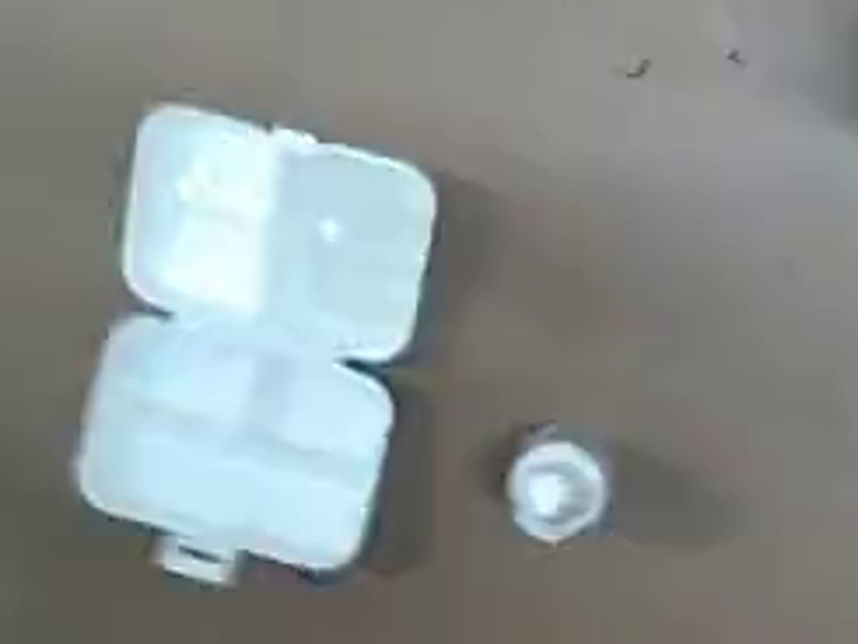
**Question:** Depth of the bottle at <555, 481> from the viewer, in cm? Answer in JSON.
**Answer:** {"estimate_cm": 46}

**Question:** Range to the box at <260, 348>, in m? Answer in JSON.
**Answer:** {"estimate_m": 0.50}

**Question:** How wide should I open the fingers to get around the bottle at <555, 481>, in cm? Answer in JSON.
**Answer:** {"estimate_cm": 4}

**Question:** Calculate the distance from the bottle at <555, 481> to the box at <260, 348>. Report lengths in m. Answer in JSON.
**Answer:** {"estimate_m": 0.12}

